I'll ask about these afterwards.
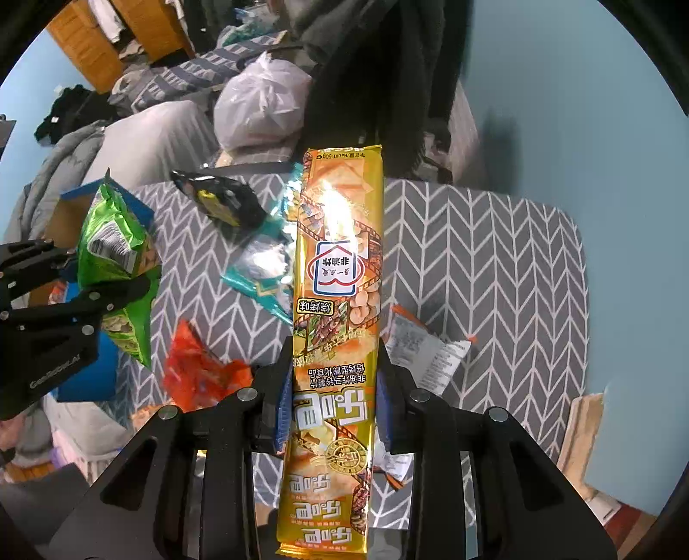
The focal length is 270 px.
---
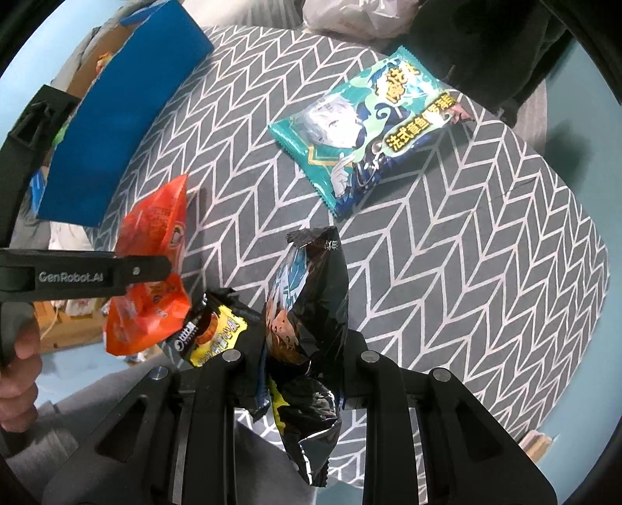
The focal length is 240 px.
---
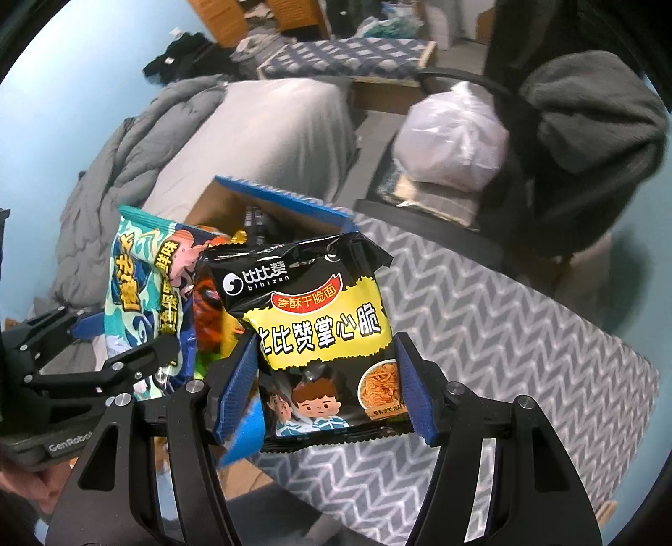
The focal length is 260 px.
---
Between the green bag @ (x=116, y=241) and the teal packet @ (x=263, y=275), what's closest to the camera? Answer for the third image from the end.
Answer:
The green bag, by the look of it.
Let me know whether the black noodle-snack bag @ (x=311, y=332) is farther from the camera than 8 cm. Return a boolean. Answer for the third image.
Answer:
True
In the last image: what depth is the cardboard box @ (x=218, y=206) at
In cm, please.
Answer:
That's 35 cm.
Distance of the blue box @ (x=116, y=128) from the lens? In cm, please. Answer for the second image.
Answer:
Roughly 19 cm from the viewpoint.
